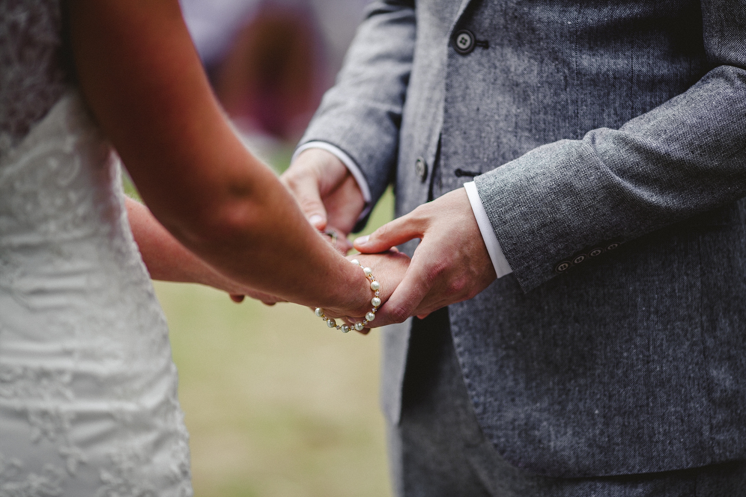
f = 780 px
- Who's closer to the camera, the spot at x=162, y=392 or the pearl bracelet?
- The spot at x=162, y=392 is nearer.
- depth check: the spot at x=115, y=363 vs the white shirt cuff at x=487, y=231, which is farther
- Looks like the white shirt cuff at x=487, y=231.
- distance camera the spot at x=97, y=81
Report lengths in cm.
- Roughly 58 cm from the viewpoint.
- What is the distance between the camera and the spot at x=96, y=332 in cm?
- Close to 65 cm.
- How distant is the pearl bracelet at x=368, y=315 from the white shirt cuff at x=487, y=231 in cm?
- approx 15 cm
